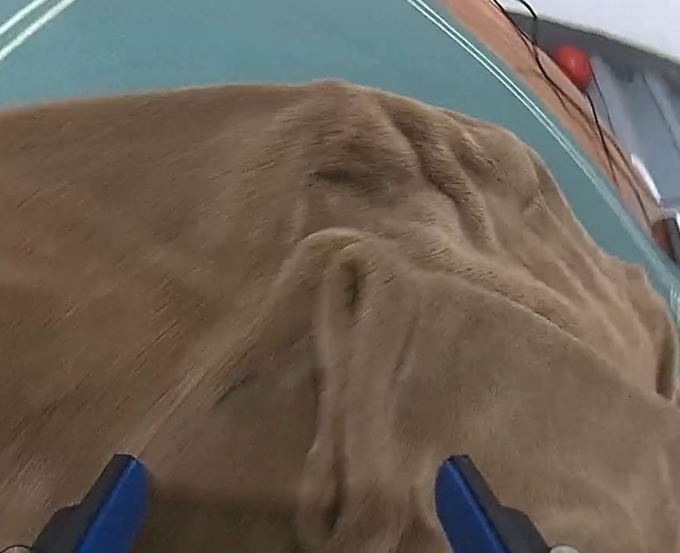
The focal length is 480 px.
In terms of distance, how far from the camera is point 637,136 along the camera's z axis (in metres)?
1.606

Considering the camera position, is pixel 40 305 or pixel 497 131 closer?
pixel 40 305

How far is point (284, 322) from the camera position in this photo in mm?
148

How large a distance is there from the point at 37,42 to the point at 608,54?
2.234 meters

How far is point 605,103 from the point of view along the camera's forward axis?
5.226 ft

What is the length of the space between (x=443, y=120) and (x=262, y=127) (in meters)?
0.092

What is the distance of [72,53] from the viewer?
0.569 ft

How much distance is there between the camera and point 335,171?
0.180 m

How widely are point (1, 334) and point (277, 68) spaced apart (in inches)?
7.52

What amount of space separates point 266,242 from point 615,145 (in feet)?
2.059

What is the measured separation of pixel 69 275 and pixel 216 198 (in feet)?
0.181

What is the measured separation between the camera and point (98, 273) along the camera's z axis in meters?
0.130

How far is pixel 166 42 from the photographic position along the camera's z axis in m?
0.204

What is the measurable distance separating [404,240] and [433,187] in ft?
0.148

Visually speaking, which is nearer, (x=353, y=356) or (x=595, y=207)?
(x=353, y=356)

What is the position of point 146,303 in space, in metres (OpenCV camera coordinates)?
(-0.058, 0.007, 0.135)

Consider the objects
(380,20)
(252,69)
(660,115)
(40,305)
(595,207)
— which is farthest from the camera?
(660,115)

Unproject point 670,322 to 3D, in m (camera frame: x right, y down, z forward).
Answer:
(0.301, 0.030, 0.354)

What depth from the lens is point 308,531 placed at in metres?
0.135

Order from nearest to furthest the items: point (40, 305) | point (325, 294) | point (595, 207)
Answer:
point (40, 305) → point (325, 294) → point (595, 207)

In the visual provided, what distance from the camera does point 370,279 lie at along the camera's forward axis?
0.500ft

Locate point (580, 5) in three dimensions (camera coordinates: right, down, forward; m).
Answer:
(1.016, -1.155, 1.567)

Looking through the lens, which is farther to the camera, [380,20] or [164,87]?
[380,20]
